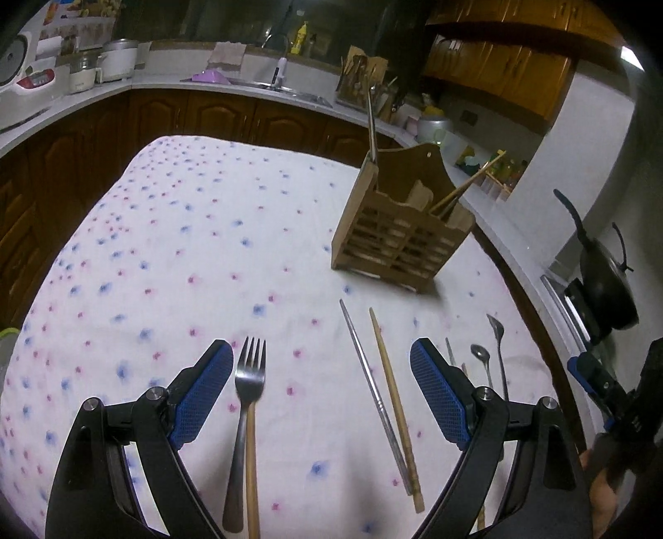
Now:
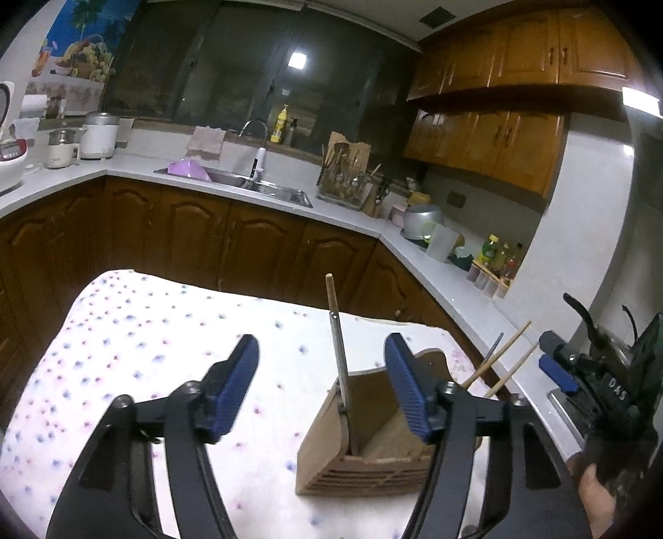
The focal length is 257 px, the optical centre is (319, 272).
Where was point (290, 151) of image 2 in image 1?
[310, 61]
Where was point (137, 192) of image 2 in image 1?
[164, 100]
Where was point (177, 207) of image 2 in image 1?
[204, 109]
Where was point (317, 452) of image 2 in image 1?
[354, 207]
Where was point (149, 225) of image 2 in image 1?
[176, 128]
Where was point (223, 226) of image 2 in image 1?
[248, 123]
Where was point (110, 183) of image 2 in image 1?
[134, 98]
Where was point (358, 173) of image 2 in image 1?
[375, 83]
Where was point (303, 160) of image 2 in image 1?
[322, 70]
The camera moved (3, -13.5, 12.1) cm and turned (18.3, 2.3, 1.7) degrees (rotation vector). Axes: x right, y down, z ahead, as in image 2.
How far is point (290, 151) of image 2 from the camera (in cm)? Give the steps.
In image 1: (310, 61)
Lens distortion: too large to triangulate
Depth ≈ 146.4 cm
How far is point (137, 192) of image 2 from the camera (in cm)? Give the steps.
In image 1: (164, 100)
Lens distortion: too large to triangulate
Depth ≈ 92.9 cm
